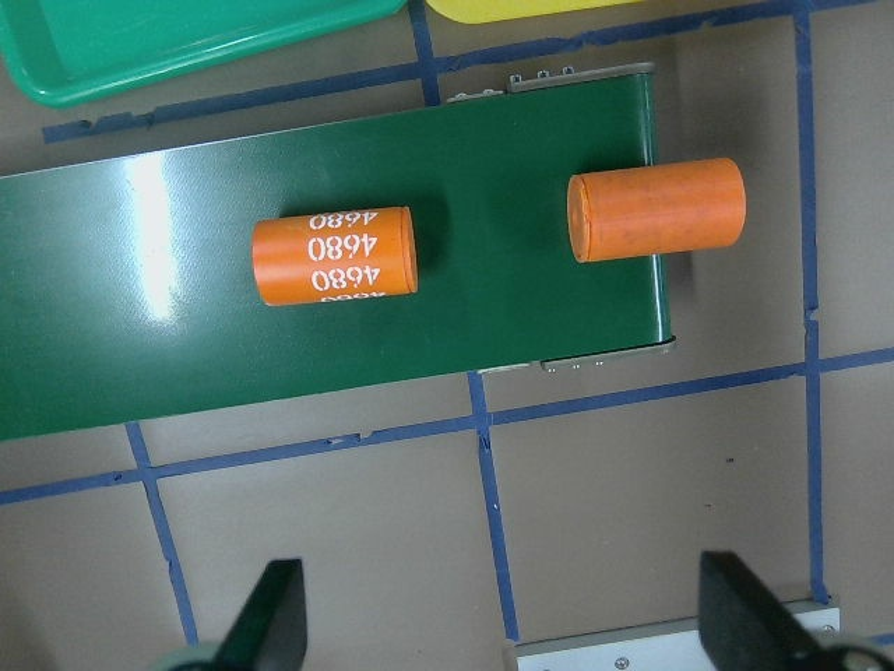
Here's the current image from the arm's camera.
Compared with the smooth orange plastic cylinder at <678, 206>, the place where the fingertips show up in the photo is lower.
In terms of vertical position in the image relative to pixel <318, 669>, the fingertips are further up.
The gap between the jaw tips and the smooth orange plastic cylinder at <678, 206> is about 23.0 centimeters.
